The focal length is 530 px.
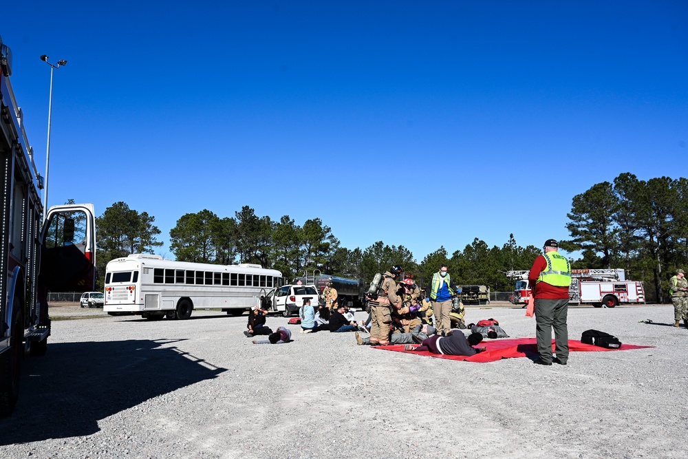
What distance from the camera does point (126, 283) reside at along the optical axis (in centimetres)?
2283

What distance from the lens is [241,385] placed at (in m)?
7.24

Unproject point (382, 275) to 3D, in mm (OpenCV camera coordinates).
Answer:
(891, 1075, 12430)

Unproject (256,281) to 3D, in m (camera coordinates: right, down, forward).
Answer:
(-5.03, 2.98, 30.80)

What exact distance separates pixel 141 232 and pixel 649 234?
65.2 m

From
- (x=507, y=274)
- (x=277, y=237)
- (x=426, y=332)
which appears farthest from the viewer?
(x=277, y=237)

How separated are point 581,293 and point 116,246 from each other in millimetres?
59572

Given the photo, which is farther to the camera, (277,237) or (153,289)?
(277,237)

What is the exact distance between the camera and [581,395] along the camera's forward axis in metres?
6.41

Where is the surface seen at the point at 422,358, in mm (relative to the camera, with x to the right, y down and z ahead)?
(1450, 2382, 9812)

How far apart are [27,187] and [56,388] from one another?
2724mm

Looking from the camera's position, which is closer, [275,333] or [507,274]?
[275,333]

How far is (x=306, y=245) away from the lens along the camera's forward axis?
74438 millimetres

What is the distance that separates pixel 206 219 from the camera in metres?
70.3

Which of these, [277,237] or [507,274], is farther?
[277,237]

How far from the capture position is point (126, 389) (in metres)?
7.05

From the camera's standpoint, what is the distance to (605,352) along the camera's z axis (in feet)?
34.1

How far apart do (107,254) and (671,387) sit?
74335mm

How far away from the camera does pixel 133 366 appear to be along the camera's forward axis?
9258 millimetres

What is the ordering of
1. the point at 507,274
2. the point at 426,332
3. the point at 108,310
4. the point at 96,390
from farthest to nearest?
the point at 507,274 > the point at 108,310 > the point at 426,332 > the point at 96,390

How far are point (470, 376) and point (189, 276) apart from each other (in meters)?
20.0

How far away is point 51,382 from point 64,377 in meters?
0.43

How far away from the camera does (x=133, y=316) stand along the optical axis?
2983cm
